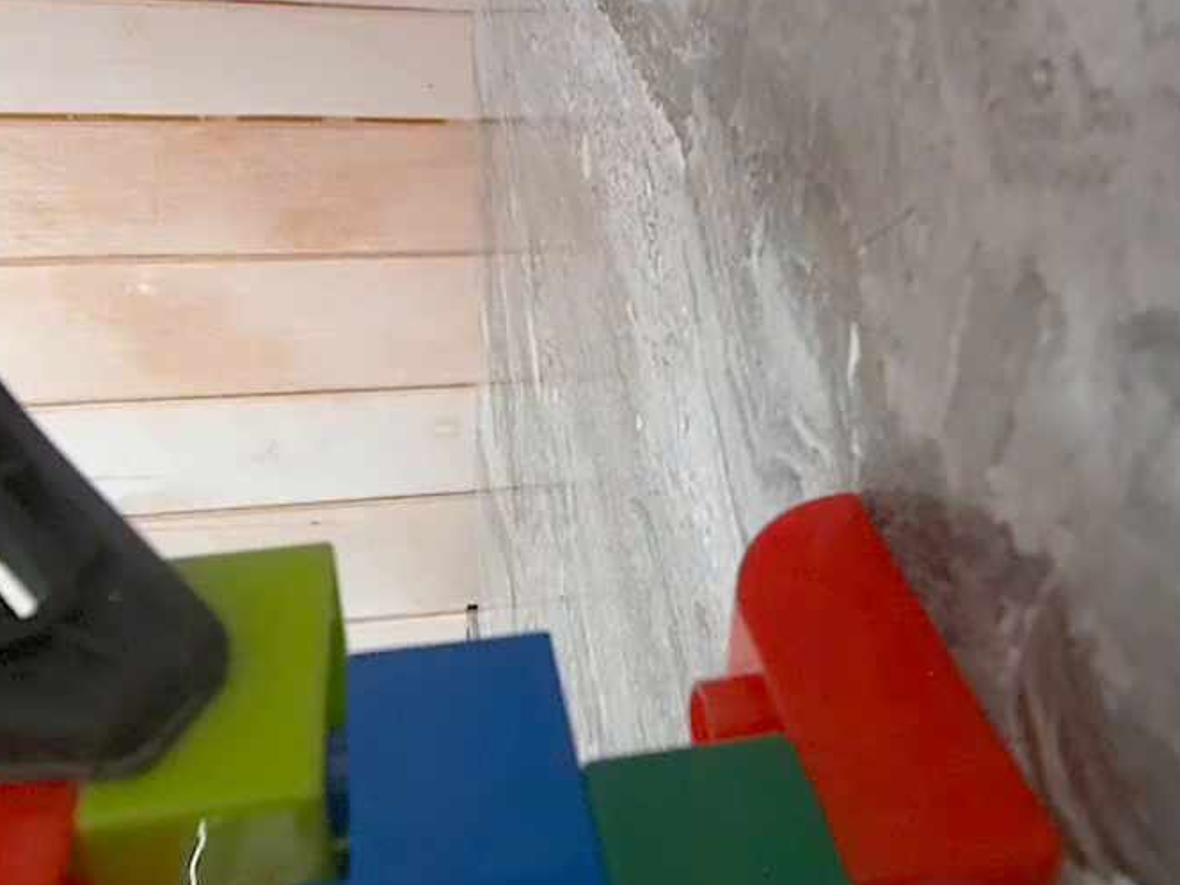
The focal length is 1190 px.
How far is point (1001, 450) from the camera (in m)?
0.103
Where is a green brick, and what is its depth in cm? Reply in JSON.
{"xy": [198, 843], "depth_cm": 9.5}
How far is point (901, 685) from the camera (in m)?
0.111
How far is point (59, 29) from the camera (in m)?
0.518
